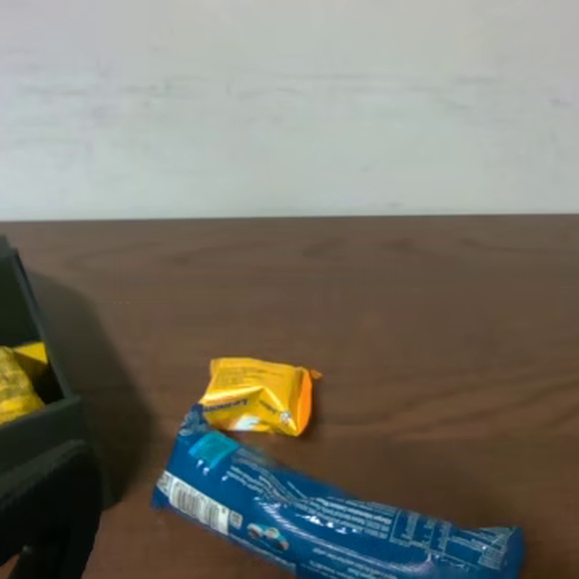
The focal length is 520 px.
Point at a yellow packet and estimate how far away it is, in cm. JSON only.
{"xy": [254, 401], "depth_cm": 30.8}
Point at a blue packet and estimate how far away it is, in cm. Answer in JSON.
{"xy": [330, 536], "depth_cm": 22.2}
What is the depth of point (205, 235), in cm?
56.1
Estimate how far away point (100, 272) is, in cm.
49.1
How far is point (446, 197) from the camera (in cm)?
61.1
